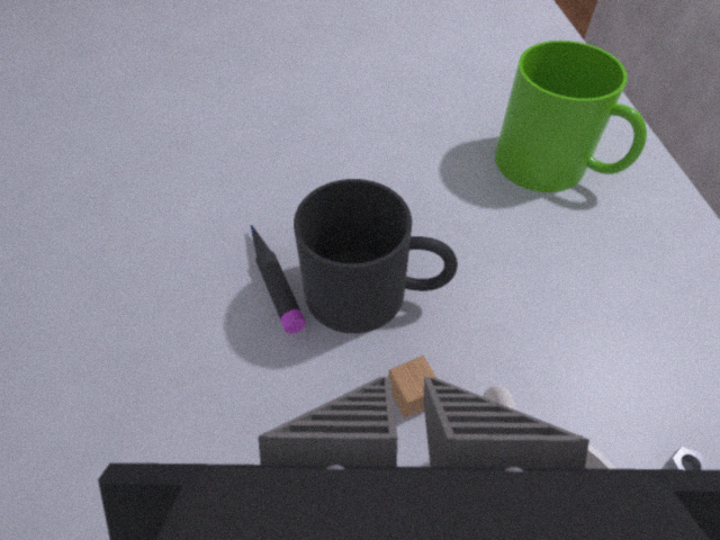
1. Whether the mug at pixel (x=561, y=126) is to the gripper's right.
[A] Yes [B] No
[A]
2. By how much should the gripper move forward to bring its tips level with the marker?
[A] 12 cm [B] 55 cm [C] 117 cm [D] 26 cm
[D]
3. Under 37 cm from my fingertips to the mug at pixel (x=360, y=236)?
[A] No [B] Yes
[B]
